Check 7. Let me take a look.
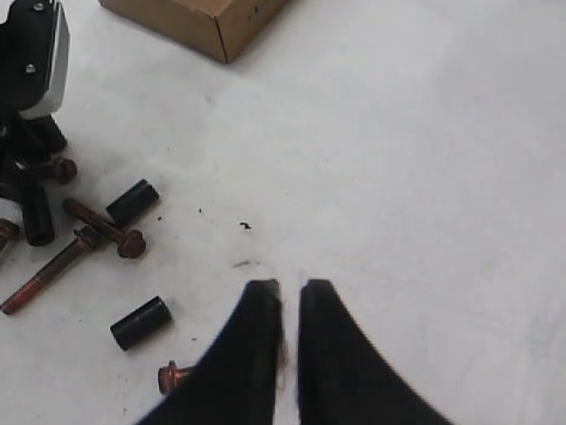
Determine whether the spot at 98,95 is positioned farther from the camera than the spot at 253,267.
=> Yep.
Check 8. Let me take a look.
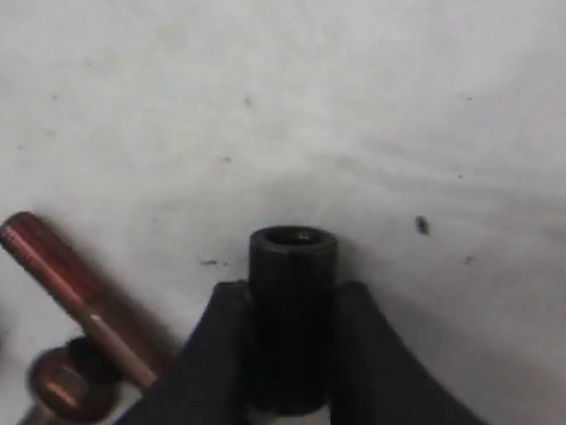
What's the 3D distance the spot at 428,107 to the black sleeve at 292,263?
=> 0.046 m.
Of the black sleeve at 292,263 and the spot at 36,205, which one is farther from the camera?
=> The spot at 36,205.
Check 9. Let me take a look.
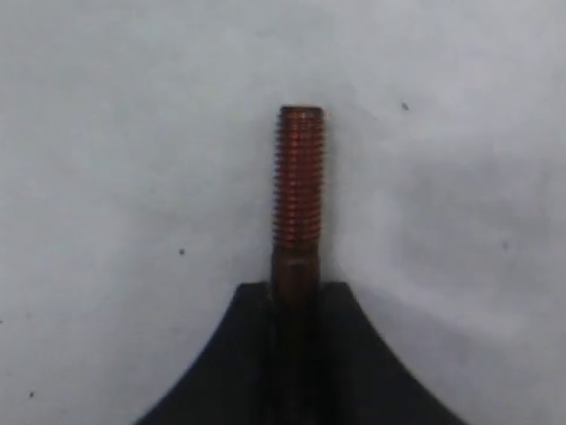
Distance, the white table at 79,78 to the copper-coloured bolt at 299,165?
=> 0.052 m.
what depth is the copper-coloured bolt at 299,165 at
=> 0.111 m.
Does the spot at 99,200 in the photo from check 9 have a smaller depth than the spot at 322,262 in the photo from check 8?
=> Nope.
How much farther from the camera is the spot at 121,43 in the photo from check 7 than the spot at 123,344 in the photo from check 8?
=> 0.380 m.
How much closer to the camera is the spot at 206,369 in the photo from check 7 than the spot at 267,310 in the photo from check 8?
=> 0.025 m.
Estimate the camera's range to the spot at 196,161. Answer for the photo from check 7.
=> 0.441 m.
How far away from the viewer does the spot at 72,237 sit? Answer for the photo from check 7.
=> 0.420 m.
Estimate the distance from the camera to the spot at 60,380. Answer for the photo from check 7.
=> 0.375 m.
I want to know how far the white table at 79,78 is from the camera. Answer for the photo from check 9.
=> 0.124 m.
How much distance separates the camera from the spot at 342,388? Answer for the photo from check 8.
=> 0.096 m.
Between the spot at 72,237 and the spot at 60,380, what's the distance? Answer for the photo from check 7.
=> 0.097 m.
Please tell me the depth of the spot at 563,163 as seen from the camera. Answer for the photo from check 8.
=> 0.122 m.
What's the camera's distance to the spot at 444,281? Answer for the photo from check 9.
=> 0.119 m.
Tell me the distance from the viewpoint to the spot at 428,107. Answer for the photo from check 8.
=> 0.124 m.
